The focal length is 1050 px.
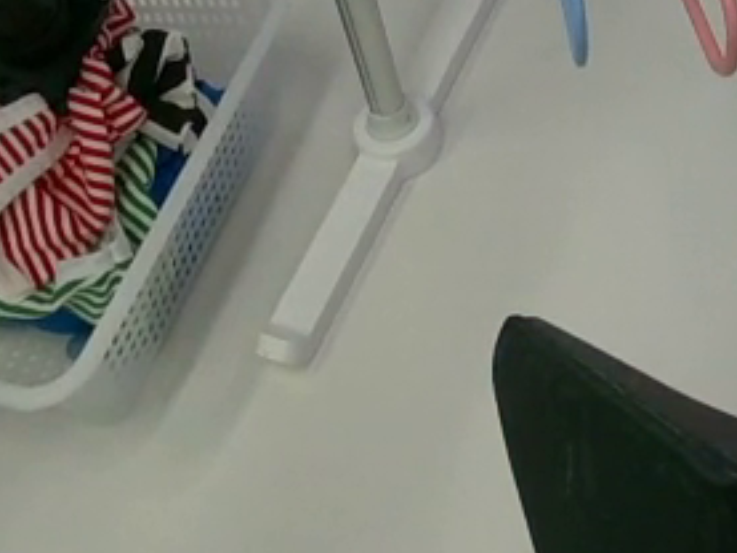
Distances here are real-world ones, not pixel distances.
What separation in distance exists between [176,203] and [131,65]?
0.096m

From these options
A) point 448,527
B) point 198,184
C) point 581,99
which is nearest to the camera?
point 448,527

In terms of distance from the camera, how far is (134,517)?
24.22 inches

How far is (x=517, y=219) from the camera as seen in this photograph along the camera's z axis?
0.668 m

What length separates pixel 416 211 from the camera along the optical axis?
692mm

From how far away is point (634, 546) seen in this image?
0.357 feet

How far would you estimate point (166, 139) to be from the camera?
646 millimetres

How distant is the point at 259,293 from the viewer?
2.254 feet

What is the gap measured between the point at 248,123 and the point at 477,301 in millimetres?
197

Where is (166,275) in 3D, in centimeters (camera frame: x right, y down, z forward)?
(-12.4, -0.1, 63.2)

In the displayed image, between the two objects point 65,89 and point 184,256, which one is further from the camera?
point 184,256

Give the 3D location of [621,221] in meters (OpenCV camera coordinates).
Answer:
(0.148, -0.034, 0.649)

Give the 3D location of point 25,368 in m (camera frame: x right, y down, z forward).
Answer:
(-0.236, 0.064, 0.697)

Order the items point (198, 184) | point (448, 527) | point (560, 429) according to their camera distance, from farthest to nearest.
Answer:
point (198, 184), point (448, 527), point (560, 429)

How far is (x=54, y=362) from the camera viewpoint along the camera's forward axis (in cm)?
69.1

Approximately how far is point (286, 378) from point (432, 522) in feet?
0.423

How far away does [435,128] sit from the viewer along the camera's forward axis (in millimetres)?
706

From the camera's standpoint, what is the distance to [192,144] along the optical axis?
2.147ft

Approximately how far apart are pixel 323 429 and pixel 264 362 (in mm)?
63

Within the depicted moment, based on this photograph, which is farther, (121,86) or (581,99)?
(581,99)

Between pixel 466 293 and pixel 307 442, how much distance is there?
13.2 cm

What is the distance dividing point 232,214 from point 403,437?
213 millimetres

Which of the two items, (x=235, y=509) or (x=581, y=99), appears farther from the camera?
(x=581, y=99)
